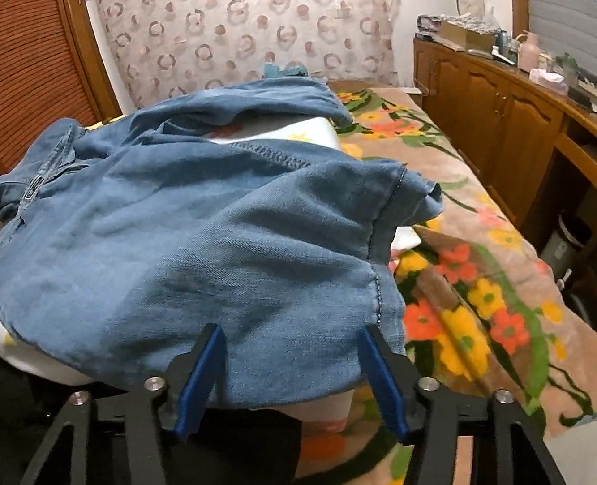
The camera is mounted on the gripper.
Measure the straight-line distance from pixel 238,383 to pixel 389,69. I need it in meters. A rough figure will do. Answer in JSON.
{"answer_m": 2.31}
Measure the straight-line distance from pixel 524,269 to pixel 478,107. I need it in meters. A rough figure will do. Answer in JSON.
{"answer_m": 1.30}
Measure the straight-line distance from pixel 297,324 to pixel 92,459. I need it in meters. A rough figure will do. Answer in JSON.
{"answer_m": 0.09}
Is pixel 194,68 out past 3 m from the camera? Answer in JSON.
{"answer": false}
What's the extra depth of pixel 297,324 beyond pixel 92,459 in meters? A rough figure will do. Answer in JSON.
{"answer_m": 0.07}
